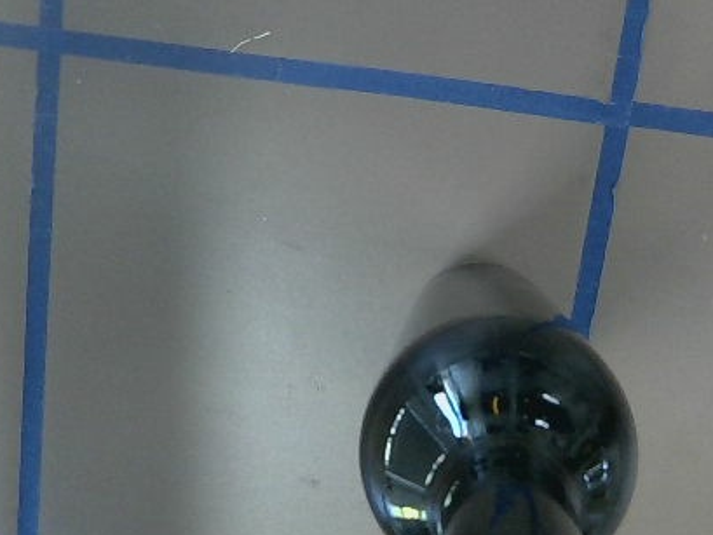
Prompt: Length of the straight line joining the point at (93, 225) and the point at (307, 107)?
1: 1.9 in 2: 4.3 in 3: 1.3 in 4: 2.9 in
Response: 2

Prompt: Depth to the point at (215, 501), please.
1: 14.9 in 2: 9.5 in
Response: 1

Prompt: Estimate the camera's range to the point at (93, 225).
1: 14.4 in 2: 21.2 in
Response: 1

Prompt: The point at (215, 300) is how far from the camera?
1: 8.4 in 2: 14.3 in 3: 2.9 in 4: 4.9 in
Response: 2

